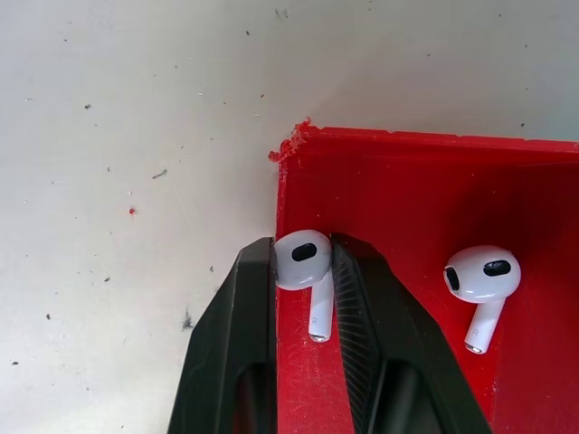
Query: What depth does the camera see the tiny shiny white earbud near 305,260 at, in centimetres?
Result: 9.2 centimetres.
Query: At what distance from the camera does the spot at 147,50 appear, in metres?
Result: 0.104 metres.
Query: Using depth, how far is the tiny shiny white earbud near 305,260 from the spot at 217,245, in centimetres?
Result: 3.3 centimetres.
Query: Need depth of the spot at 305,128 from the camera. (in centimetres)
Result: 8.1 centimetres.
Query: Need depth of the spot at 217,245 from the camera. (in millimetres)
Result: 112 millimetres.
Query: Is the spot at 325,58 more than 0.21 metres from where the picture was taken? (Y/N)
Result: N.
